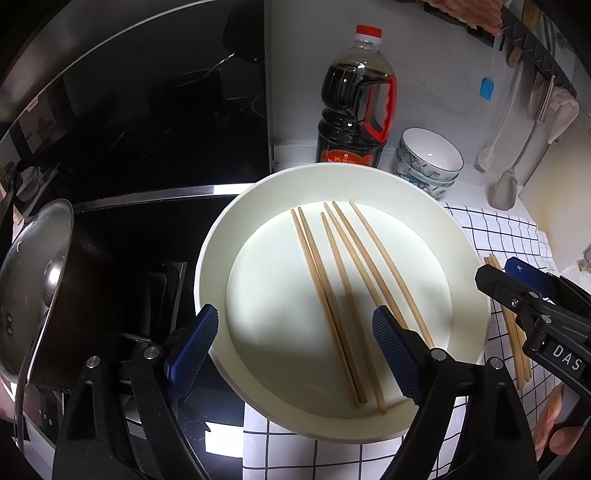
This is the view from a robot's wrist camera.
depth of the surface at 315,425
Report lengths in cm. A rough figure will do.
13 centimeters
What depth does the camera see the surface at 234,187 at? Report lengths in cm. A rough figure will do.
34 centimeters
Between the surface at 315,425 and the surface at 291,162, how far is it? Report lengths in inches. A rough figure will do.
15 inches
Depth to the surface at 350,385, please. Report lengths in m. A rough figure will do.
0.17 meters
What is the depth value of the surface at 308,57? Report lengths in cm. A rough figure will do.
25 centimeters
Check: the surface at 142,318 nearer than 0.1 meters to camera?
no
